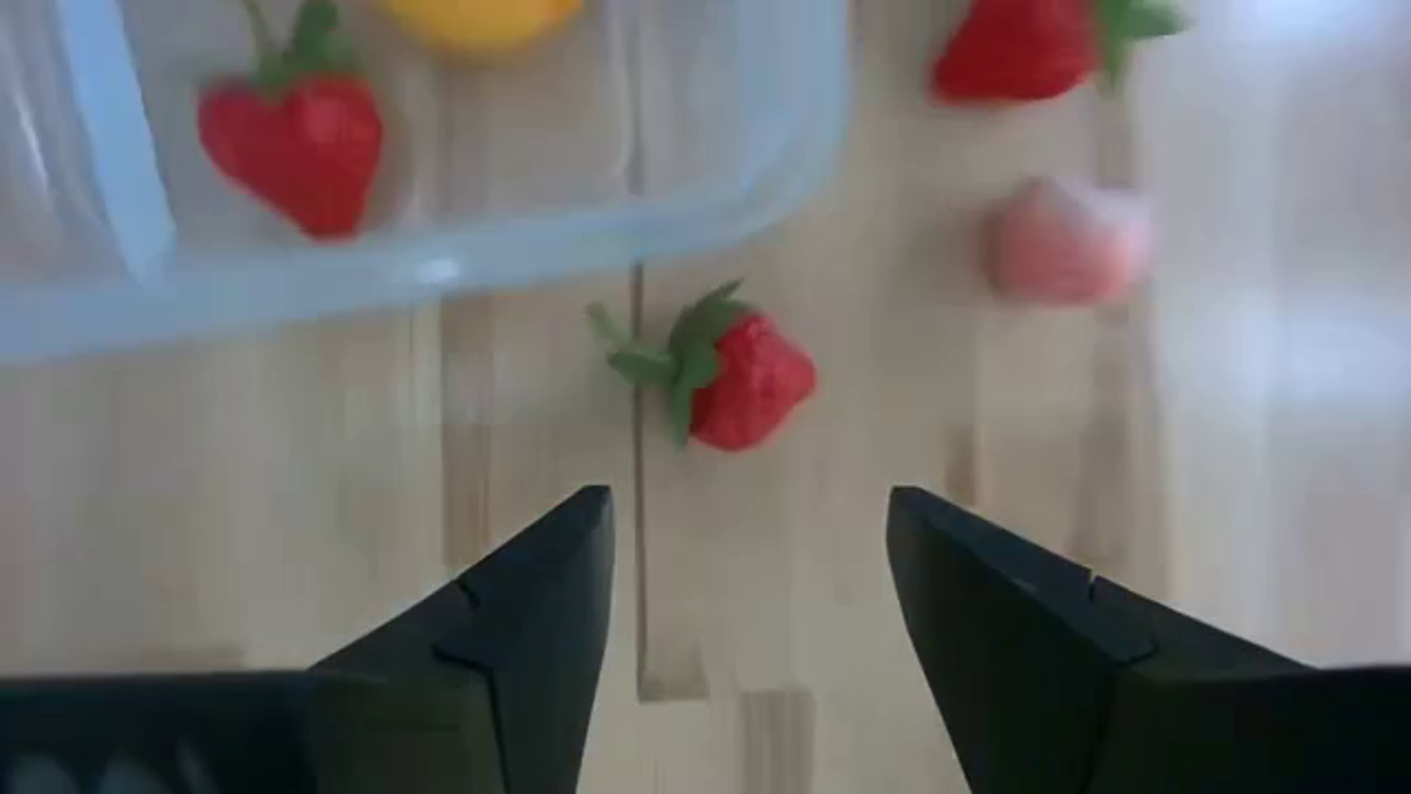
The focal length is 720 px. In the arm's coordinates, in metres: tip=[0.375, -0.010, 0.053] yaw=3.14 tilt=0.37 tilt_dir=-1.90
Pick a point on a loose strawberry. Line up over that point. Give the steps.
Loose strawberry: at (750, 380)
Going straight down, the gripper lands at: (712, 473)
Gap right in the image: about 0.005 m
Gap up in the image: about 0.022 m
Image right, in the arm's axes = (cos(yaw), sin(yaw)) = (cos(3.14), sin(3.14)) = (-1.000, 0.002)
Image up, in the arm's axes = (-sin(yaw), cos(yaw)) = (-0.002, -1.000)
Move = gap right * image right + gap up * image up = 0.005 * (-1.000, 0.002) + 0.022 * (-0.002, -1.000) = (-0.005, -0.022) m
New position = tip + move = (0.375, -0.010) + (-0.005, -0.022) = (0.370, -0.032) m
Distance to move = sqrt((-0.005)^2 + (-0.022)^2) = 0.023 m
Lined up to begin with (within 0.02 m)? 0.023 >= 0.02, so no
